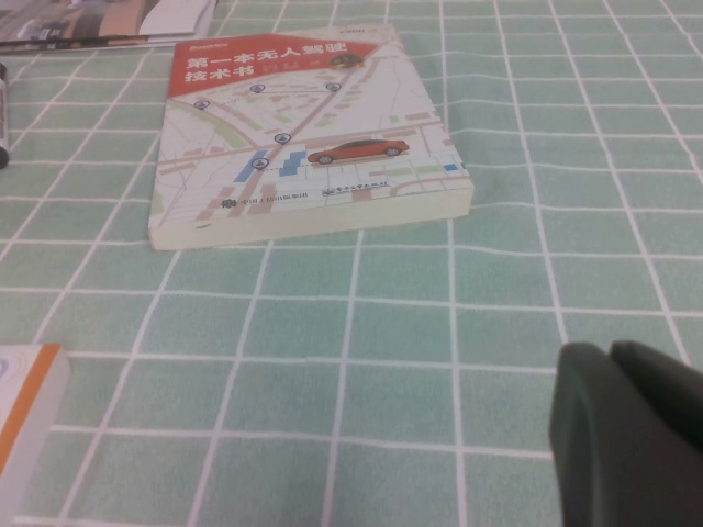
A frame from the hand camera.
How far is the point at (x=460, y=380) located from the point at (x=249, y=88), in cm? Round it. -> Around 27 centimetres.
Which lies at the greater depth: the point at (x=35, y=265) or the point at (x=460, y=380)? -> I'd go with the point at (x=35, y=265).
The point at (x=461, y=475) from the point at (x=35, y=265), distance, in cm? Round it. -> Close to 24 centimetres.
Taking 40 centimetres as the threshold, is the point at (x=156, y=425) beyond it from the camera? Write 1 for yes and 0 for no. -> 0
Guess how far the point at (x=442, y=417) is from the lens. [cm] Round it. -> 26 centimetres, roughly.
